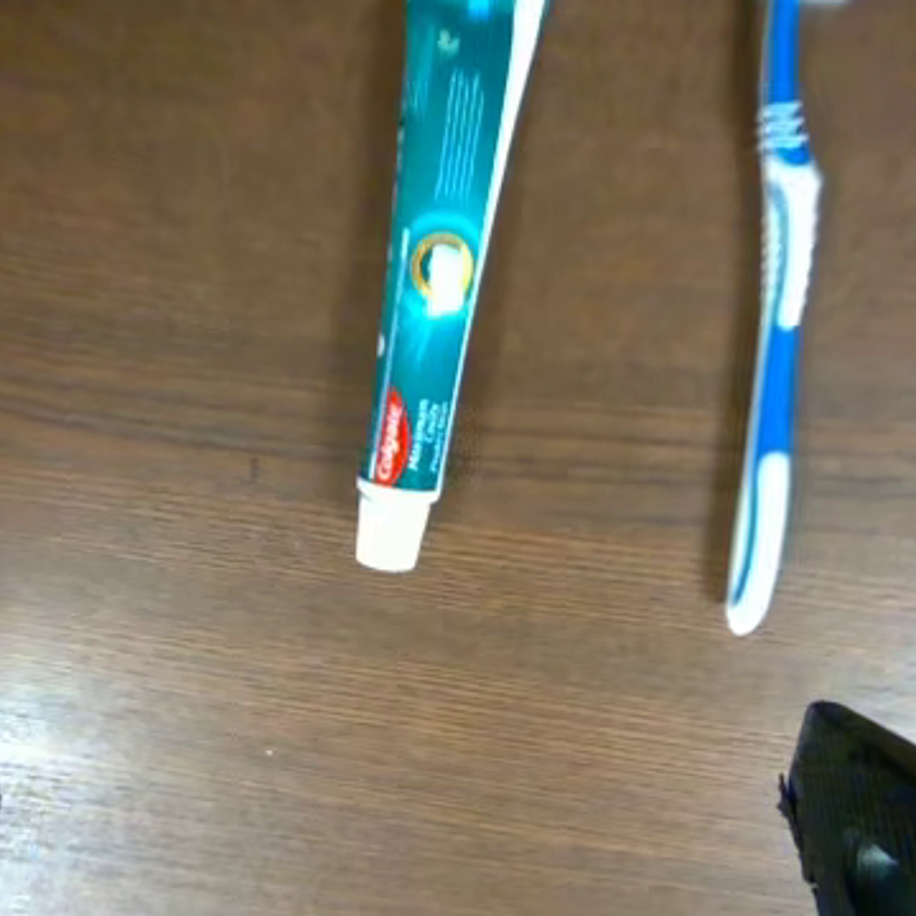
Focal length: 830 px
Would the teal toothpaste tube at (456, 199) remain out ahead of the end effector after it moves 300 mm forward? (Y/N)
N
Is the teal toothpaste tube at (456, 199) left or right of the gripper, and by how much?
1.4 cm right
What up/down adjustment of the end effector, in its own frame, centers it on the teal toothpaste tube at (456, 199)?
4.1 cm up
